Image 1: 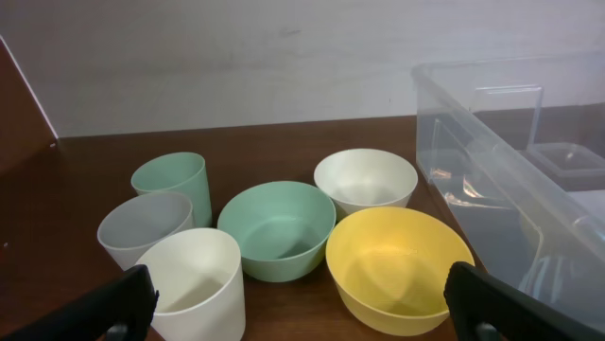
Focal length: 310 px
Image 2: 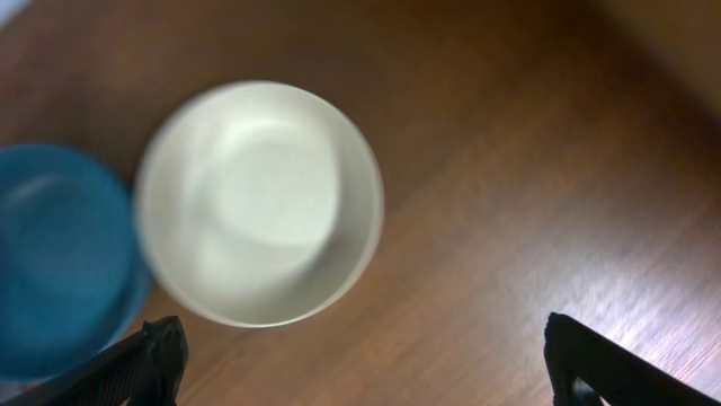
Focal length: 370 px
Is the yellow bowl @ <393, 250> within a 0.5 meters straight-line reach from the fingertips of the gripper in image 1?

Yep.

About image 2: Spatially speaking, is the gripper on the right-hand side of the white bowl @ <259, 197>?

Yep.

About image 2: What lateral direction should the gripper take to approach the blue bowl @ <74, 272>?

Left.

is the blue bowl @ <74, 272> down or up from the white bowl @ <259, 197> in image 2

Down.

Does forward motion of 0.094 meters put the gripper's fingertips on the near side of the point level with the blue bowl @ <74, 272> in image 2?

Yep.

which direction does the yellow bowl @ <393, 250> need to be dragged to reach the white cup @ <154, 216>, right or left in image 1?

Left.

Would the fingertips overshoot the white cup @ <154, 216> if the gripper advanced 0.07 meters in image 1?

Nope.

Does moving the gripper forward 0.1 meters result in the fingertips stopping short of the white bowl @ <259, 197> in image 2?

Yep.

